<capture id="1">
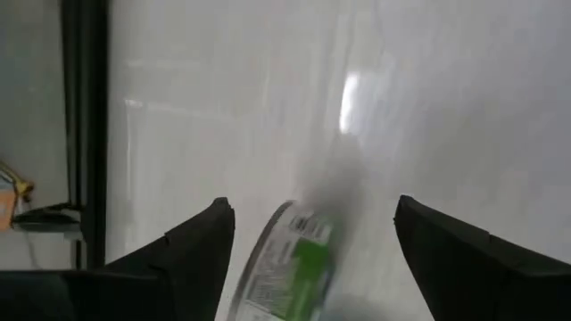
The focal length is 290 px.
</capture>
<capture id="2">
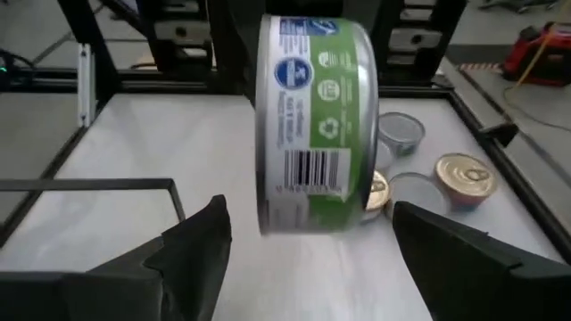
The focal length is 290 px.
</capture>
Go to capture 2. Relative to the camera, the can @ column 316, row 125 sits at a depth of 80 millimetres.
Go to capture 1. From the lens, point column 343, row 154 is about 185 millimetres away.
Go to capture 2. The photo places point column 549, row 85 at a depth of 2354 millimetres.
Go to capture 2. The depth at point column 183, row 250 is 67 millimetres.
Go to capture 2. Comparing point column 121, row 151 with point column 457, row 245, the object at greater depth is point column 121, row 151.
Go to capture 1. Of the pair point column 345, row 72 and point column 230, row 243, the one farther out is point column 345, row 72.
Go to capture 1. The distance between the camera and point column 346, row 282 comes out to 194 millimetres.
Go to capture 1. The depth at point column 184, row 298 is 66 millimetres.
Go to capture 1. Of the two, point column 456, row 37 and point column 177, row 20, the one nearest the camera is point column 456, row 37.
